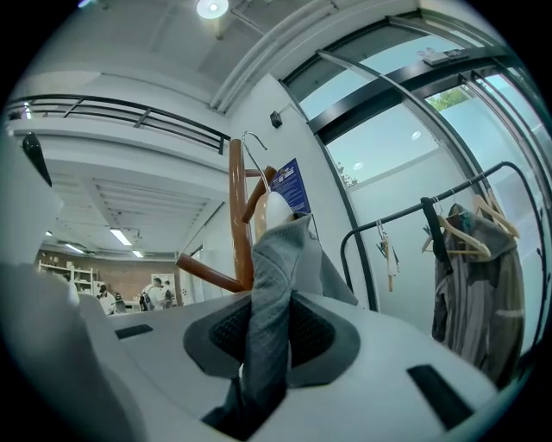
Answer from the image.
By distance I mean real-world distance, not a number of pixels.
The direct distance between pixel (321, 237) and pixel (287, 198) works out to 36.7 centimeters.
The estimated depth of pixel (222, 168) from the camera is 143.1 centimeters.
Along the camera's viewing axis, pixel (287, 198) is 90.5 centimeters out.
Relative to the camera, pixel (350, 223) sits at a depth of 79.0 centimeters.
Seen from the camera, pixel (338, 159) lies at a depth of 103.6 centimeters.
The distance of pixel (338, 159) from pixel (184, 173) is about 150.9 centimeters.
